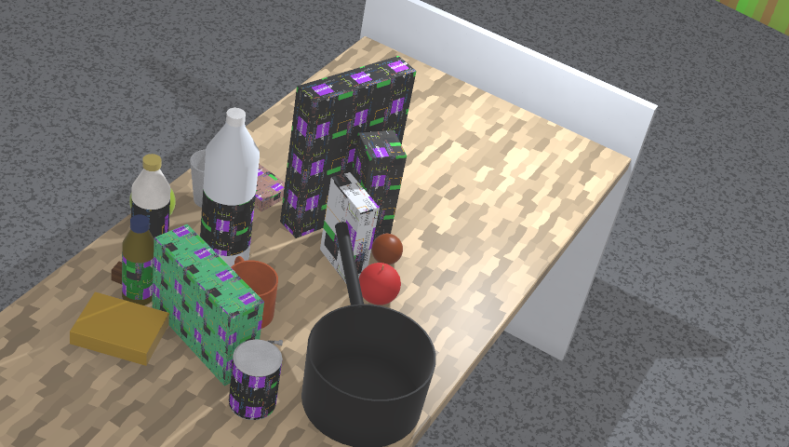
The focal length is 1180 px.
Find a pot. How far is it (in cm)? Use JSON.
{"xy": [366, 368], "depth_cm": 193.4}
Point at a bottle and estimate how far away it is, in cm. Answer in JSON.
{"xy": [138, 262], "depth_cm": 189.8}
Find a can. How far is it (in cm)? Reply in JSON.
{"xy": [255, 379], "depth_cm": 175.6}
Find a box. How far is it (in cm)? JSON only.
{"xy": [204, 299], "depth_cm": 180.9}
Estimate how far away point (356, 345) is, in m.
1.941
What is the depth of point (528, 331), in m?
2.917
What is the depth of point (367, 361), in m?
1.946
